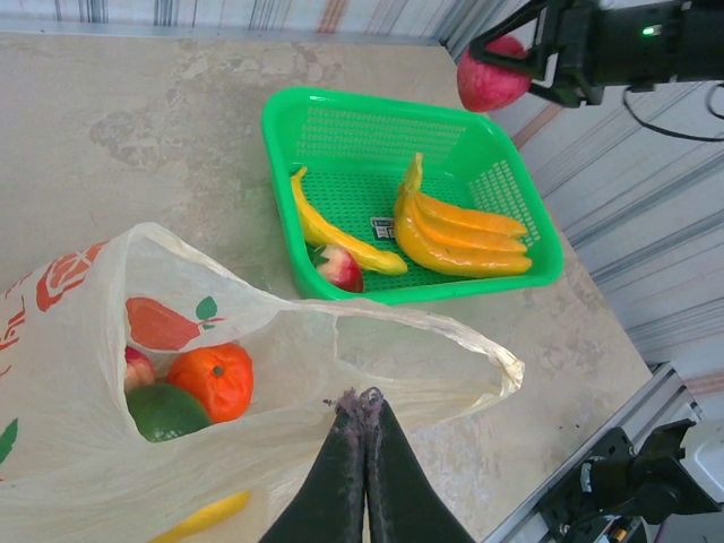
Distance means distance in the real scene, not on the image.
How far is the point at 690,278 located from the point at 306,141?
0.628 metres

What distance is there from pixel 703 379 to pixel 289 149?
0.740 meters

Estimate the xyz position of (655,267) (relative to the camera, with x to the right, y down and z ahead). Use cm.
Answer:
(49.2, -0.2, 72.1)

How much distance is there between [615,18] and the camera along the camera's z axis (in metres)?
0.335

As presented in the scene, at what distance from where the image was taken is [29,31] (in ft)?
1.636

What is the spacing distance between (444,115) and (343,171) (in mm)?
154

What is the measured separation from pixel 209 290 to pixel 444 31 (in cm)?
82.2

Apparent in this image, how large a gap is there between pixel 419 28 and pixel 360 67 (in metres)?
0.215

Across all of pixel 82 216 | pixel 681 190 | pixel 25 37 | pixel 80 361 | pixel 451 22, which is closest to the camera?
pixel 80 361

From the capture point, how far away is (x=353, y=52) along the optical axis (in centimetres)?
72.9

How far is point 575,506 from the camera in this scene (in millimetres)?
516

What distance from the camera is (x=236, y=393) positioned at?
1.189 feet

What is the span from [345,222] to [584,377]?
1.355 feet

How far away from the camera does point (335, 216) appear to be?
0.558 m

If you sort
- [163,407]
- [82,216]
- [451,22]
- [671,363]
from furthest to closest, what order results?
[451,22] → [671,363] → [82,216] → [163,407]

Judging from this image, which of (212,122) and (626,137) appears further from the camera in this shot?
(626,137)

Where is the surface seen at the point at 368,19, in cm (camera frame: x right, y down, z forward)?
(1.9, -43.5, 76.6)

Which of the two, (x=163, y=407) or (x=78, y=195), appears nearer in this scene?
(x=163, y=407)

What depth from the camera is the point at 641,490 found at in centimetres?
46.3

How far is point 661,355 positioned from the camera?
29.38 inches

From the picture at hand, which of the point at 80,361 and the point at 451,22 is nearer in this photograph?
the point at 80,361

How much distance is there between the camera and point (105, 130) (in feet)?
1.558

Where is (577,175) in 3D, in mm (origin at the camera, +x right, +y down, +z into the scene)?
(393, -166, 783)
